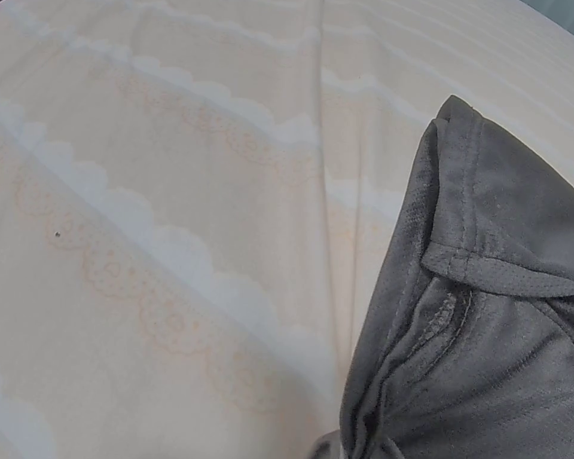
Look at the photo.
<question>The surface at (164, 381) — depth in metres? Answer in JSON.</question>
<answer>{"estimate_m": 0.083}</answer>
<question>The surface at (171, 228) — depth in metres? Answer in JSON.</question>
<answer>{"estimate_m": 0.113}</answer>
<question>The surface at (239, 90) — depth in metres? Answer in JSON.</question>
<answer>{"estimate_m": 0.163}</answer>
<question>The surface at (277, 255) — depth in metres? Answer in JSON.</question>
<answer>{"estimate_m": 0.111}</answer>
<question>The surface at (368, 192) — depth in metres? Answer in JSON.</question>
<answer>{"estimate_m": 0.130}</answer>
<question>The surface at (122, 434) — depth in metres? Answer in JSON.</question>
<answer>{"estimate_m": 0.073}</answer>
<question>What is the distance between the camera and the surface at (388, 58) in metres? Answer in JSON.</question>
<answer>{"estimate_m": 0.205}</answer>
